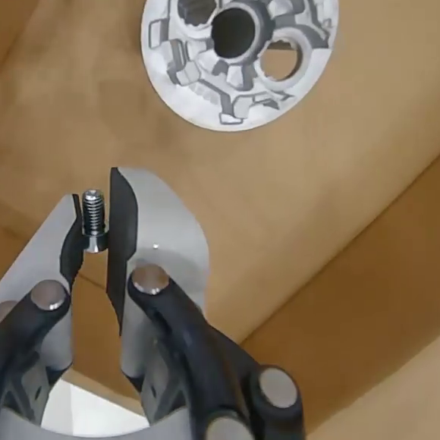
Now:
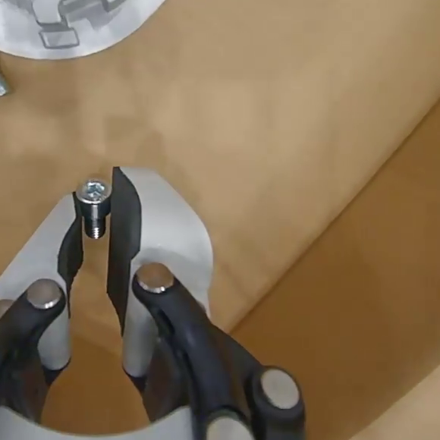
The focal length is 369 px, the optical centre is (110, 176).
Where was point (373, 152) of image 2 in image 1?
[398, 182]
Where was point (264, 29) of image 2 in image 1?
[330, 90]
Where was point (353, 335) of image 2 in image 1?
[380, 316]
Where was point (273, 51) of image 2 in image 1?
[334, 105]
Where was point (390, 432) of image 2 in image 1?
[408, 382]
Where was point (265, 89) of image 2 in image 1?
[325, 132]
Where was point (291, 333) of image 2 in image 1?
[330, 315]
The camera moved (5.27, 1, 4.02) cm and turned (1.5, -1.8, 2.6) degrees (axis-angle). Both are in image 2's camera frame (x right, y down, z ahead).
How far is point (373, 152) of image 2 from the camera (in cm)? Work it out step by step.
In image 1: (398, 182)
Lens distortion: too large to triangulate
Depth by eye ≈ 13.9 cm
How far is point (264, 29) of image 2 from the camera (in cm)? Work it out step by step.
In image 1: (330, 90)
Lens distortion: too large to triangulate
Depth by eye ≈ 12.5 cm
